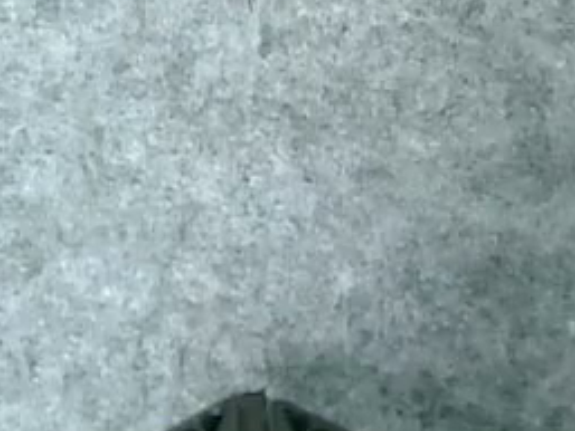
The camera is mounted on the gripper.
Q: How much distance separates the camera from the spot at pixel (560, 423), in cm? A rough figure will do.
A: 16
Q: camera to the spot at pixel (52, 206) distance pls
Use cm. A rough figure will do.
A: 17
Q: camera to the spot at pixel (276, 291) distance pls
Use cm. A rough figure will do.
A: 17
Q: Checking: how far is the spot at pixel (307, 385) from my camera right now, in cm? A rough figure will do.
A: 16
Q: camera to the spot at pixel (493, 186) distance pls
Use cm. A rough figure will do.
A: 18
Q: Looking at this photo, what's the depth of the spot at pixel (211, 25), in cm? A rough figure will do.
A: 18
